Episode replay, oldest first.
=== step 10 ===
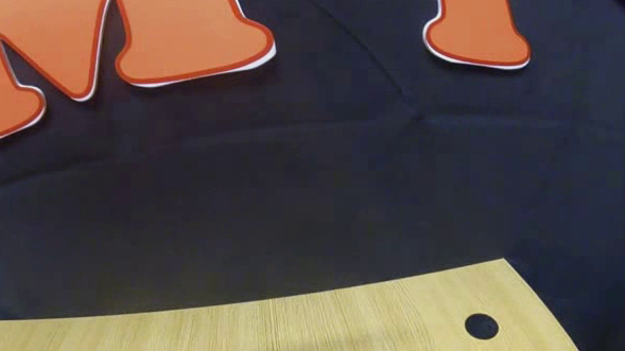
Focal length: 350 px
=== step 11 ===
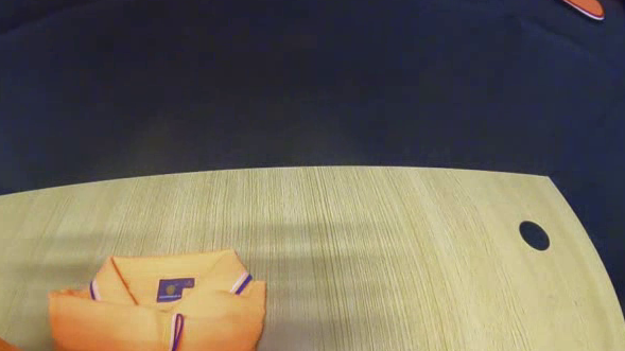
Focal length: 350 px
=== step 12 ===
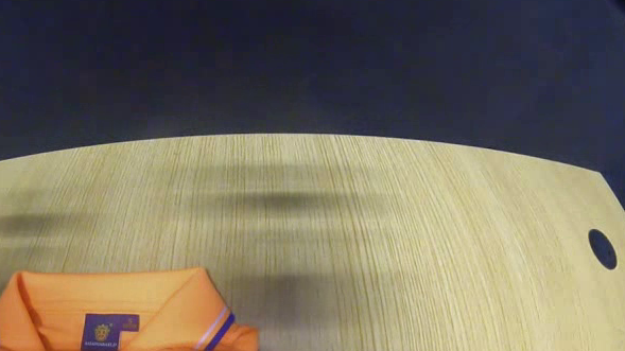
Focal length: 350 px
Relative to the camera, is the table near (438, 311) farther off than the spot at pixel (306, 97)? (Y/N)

N

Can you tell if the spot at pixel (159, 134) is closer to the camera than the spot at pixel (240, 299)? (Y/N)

N

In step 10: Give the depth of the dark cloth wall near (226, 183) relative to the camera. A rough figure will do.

15 inches or so.

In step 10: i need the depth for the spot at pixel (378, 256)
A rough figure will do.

Depth: 19 inches.

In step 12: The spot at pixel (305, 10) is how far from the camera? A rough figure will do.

About 8 inches from the camera.

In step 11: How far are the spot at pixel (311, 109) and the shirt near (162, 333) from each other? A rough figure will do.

I get 12 inches.

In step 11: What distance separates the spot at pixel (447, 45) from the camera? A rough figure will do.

13 inches or so.

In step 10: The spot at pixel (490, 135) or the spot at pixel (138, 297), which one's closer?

The spot at pixel (490, 135) is closer.

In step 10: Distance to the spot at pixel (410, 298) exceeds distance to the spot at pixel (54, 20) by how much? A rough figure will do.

Estimated 9 inches.

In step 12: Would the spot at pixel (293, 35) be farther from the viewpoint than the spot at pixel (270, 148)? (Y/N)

N

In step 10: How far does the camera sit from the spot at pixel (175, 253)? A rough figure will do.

Around 16 inches.

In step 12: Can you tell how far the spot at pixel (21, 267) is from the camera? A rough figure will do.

Its depth is about 7 inches.

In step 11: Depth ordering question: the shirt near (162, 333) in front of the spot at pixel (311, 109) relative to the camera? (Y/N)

Y

